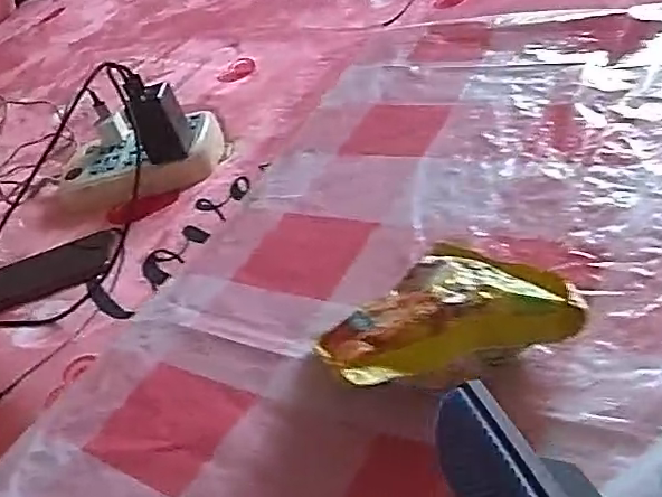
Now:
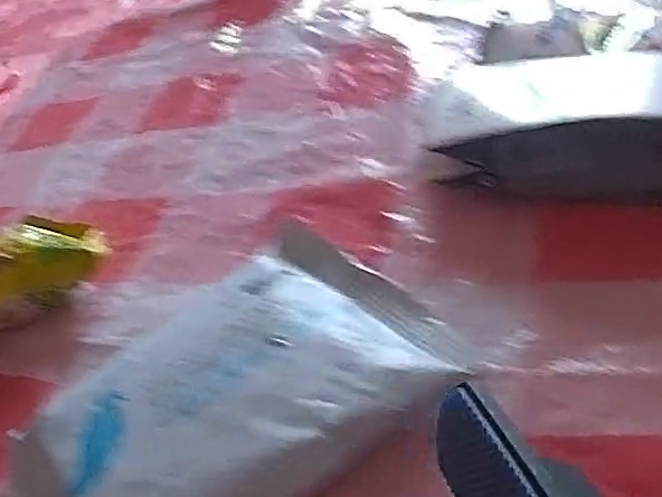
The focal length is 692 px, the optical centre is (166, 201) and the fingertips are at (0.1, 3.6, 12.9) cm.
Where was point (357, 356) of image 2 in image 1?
out of view
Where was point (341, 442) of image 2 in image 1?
out of view
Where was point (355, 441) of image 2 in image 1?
out of view
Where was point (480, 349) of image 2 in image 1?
out of view
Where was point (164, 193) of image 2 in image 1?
[592, 240]
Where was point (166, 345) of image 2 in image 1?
out of view
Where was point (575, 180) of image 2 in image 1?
out of view
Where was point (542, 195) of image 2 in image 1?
out of view
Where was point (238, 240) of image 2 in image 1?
out of view
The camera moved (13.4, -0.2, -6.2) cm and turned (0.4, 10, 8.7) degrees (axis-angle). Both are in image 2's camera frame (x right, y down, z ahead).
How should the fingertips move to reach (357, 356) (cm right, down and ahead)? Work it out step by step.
Match in image 1: out of view, so can't triangulate
Depth by eye ≈ 18.8 cm
Right of the camera ≈ 5.4 cm
Down from the camera ≈ 4.4 cm
From the fingertips = (right, down, depth) - fingertips = (5.4, 4.4, 18.8) - (0.1, 3.6, 12.9) = (5.3, 0.8, 5.9) cm
Between the fingers? no
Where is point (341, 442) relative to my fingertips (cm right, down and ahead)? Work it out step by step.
Match in image 1: out of view, so can't triangulate
Depth by eye ≈ 17.0 cm
Right of the camera ≈ 4.6 cm
Down from the camera ≈ 6.4 cm
From the fingertips = (right, down, depth) - fingertips = (4.6, 6.4, 17.0) - (0.1, 3.6, 12.9) = (4.5, 2.8, 4.1) cm
Between the fingers? no
